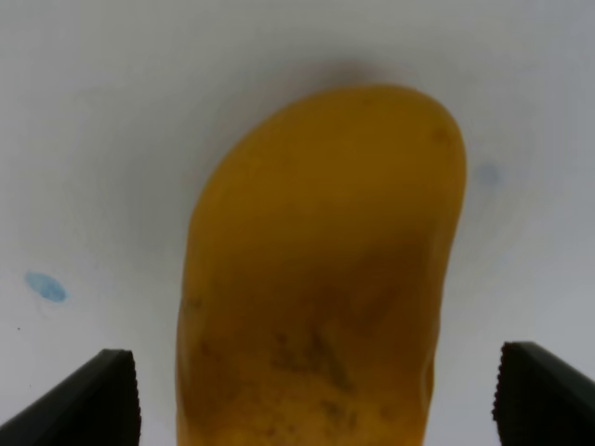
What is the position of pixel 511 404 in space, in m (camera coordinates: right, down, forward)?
(0.042, 0.036, 0.115)

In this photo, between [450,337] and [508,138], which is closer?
[508,138]

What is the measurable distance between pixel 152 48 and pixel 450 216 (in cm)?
7.8

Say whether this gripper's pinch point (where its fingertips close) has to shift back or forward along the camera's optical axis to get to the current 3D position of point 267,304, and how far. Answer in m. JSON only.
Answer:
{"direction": "back", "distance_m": 0.020}

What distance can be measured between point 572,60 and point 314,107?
7.4cm

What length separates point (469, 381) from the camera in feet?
0.589

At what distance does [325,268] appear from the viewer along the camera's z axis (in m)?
0.101

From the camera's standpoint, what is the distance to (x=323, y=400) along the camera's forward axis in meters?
0.108

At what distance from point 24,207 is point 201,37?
0.062 meters

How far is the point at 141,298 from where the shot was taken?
0.515ft

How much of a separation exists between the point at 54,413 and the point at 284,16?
0.312ft

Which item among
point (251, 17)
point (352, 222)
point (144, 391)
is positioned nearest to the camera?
point (352, 222)

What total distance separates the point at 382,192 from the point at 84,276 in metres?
0.092

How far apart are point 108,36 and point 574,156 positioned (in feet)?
0.397

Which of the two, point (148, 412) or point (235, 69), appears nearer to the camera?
point (235, 69)

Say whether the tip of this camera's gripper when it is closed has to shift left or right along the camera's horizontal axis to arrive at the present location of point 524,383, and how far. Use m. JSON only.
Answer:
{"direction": "right", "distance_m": 0.039}

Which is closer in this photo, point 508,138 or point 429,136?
point 429,136

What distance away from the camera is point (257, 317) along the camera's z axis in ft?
0.343

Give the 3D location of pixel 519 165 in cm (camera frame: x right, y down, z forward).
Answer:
(5.8, -1.6, 15.1)

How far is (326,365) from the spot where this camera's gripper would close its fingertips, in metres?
0.019

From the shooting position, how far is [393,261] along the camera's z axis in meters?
0.102

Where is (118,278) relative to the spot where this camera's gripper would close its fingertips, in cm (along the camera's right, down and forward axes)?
(-5.3, -1.6, 3.0)

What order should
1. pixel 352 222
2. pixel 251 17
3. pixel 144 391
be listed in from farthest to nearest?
1. pixel 144 391
2. pixel 251 17
3. pixel 352 222

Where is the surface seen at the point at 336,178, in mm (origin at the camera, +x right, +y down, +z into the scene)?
(6, -9, 101)

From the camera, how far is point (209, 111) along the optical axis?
138mm

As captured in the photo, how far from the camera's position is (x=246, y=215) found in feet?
0.344

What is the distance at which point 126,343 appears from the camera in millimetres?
162
